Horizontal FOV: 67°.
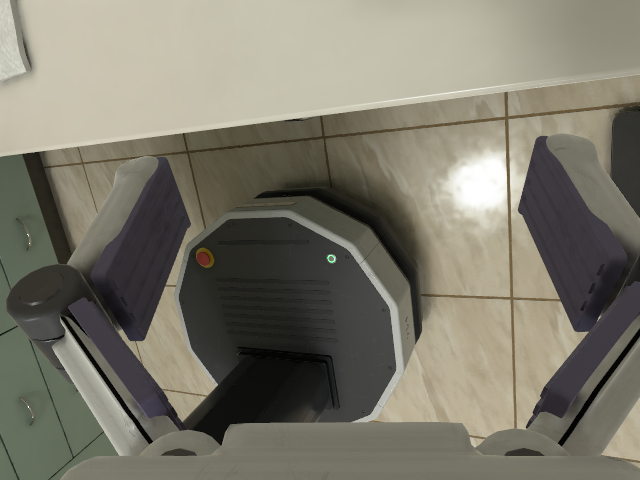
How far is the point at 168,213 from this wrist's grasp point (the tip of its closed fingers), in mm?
50

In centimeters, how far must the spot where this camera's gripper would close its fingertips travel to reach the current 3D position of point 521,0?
15.4

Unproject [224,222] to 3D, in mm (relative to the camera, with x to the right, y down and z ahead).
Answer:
(-202, -37, 1018)

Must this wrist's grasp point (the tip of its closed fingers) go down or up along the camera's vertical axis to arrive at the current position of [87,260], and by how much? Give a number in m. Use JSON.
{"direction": "down", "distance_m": 0.021}

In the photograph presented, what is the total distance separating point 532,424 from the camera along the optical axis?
0.08 m

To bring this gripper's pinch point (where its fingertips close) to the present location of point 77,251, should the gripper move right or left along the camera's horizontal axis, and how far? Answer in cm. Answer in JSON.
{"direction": "left", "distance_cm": 6.1}

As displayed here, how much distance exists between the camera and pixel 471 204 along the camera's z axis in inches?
41.64

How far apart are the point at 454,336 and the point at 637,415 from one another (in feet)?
1.38

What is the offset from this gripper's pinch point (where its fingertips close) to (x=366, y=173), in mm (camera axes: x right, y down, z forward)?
(101, -139, 992)

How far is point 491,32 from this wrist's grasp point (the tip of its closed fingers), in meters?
0.15

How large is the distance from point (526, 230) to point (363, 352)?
43.6cm

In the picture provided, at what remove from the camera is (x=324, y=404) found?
1.01m

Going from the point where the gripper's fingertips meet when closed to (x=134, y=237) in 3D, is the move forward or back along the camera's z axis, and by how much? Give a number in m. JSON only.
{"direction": "back", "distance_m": 0.025}

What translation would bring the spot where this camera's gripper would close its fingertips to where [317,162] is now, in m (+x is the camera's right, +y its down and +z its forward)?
(-0.014, -0.172, 1.031)

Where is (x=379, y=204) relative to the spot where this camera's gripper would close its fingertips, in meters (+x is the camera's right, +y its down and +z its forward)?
(0.133, -0.068, 1.006)

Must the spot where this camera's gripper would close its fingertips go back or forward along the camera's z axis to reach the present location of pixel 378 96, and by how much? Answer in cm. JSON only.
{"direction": "forward", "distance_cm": 12.7}

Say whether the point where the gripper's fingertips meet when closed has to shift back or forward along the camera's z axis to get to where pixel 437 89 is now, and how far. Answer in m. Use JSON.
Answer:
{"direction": "forward", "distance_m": 0.114}

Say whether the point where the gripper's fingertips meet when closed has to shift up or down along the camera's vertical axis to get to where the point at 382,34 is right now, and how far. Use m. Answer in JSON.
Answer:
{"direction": "up", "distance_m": 0.091}

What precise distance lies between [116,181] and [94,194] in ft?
5.00

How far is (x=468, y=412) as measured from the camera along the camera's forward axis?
1.24 m
